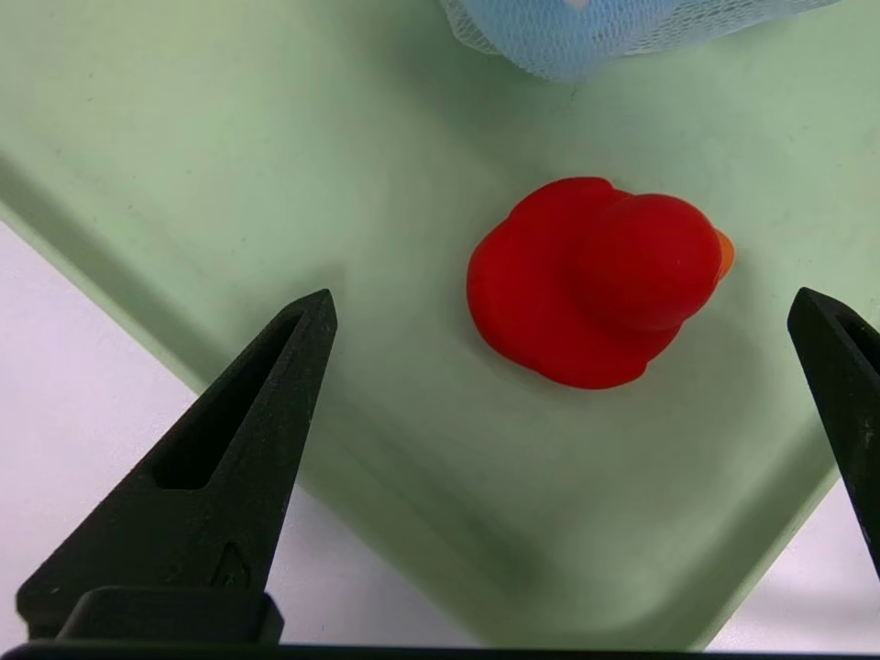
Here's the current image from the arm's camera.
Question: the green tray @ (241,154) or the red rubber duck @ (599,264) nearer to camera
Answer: The red rubber duck.

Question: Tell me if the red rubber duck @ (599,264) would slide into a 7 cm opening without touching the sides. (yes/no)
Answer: Yes.

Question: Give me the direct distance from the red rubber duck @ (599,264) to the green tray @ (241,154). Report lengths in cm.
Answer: Approx. 9.0 cm.

